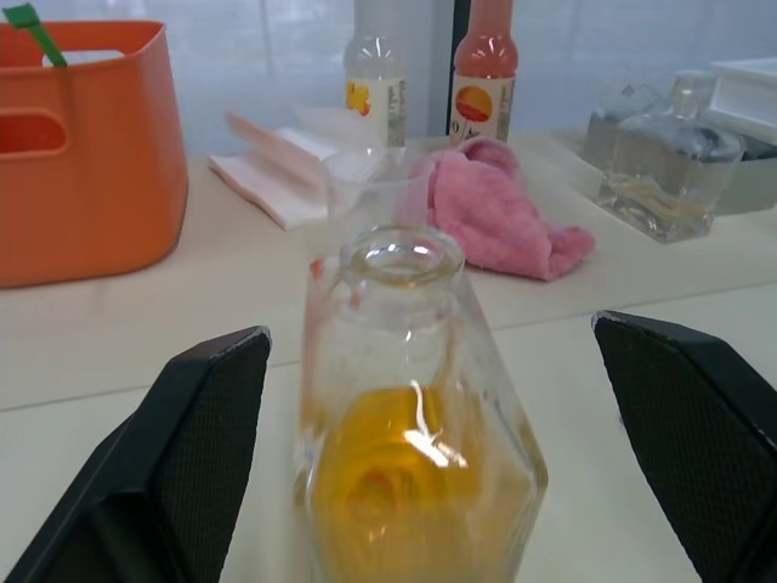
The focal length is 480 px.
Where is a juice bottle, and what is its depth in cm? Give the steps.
Location: (487, 54)
Endpoints: (456, 70), (514, 74)
Apparent size = √((514 - 456)² + (74 - 70)²) = 58 px
True size ≈ 5.8 cm
Depth = focal length × true size / apparent size = 480 × 5.8 / 58 = 48.0 cm
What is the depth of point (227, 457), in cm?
7.4
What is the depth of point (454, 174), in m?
0.387
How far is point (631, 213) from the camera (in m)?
0.426
